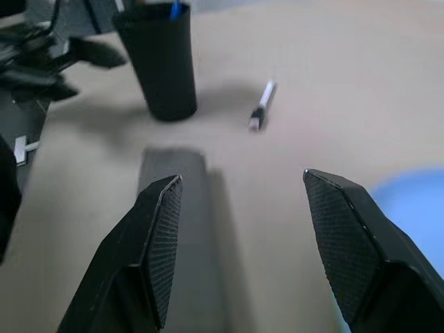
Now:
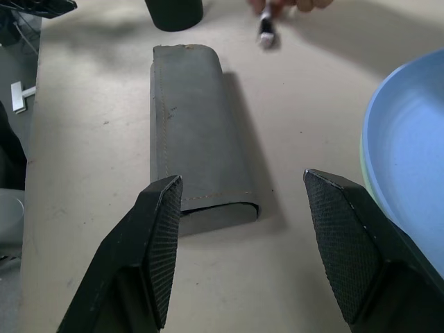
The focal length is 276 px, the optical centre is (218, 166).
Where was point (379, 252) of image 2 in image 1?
on the gripper
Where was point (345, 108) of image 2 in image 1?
hidden
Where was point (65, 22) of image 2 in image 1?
[73, 105]
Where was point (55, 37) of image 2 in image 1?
[61, 118]
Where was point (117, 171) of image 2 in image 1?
hidden
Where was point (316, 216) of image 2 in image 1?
on the gripper
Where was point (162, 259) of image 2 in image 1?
on the gripper
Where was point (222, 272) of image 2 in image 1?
out of view
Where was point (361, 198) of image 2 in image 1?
on the gripper
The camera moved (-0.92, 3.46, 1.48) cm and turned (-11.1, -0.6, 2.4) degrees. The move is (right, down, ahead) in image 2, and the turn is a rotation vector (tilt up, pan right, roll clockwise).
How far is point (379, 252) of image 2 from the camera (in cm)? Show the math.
Same point in image 1: it moves with the camera, so can't triangulate
Depth by eye: about 6.0 cm
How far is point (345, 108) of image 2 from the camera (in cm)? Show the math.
Same point in image 1: hidden, so can't triangulate
Depth by eye: about 20.8 cm
